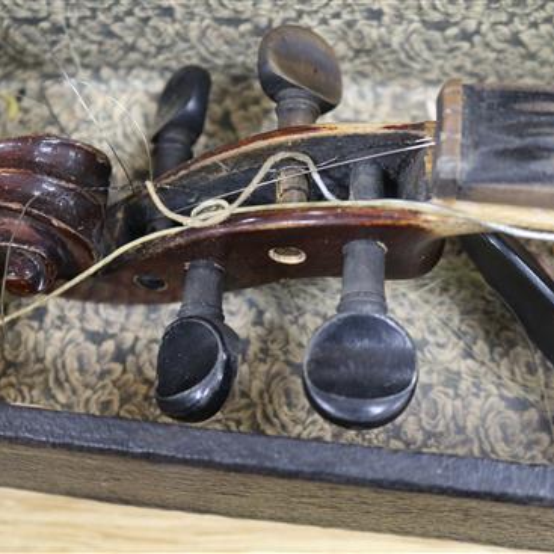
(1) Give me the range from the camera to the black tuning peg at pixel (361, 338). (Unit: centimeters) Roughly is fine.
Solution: roughly 34 cm
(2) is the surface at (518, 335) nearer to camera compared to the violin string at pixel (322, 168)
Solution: no
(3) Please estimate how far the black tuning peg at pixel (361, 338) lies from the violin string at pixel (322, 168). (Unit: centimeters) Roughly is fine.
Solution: roughly 4 cm
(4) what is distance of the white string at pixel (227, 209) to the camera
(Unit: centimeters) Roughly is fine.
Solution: roughly 36 cm
